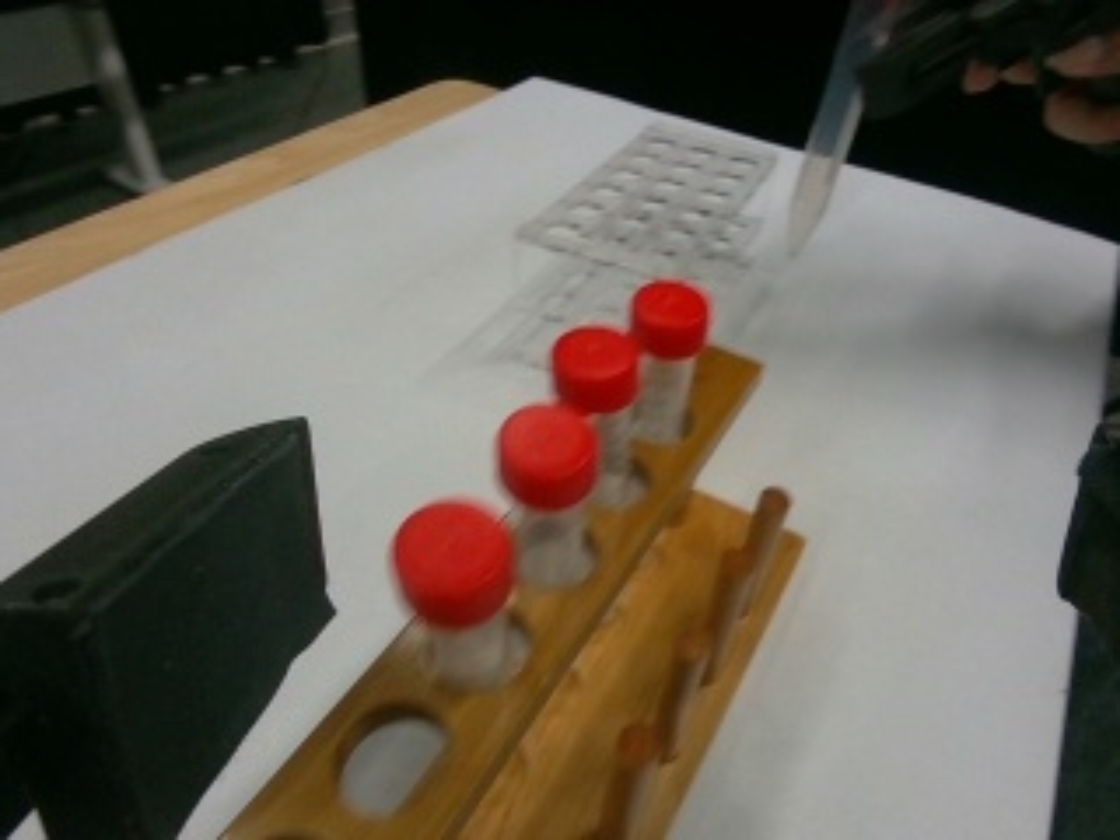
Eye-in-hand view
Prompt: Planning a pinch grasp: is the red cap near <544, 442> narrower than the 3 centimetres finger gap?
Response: yes

